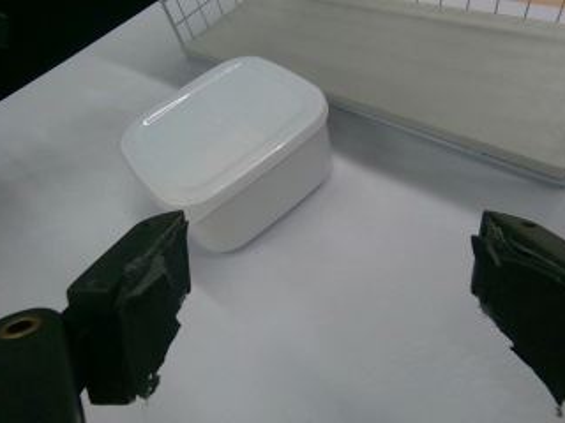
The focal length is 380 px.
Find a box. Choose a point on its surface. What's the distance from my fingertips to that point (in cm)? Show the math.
Where the fingertips would meet: at (327, 240), depth ≈ 11.2 cm
Box: at (228, 147), depth ≈ 23.3 cm
Ahead = object depth - fingertip depth = 23.3 - 11.2 = 12.1 cm
Right of the fingertips ≈ -5.0 cm
Down from the fingertips ≈ -4.8 cm
Straight-line distance = sqrt(ahead^2 + right^2 + down^2) = sqrt(12.1^2 + (-5.0)^2 + (-4.8)^2) = 13.9 cm
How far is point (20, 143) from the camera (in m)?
0.404
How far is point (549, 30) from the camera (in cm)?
30.7
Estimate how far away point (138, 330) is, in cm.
7.0
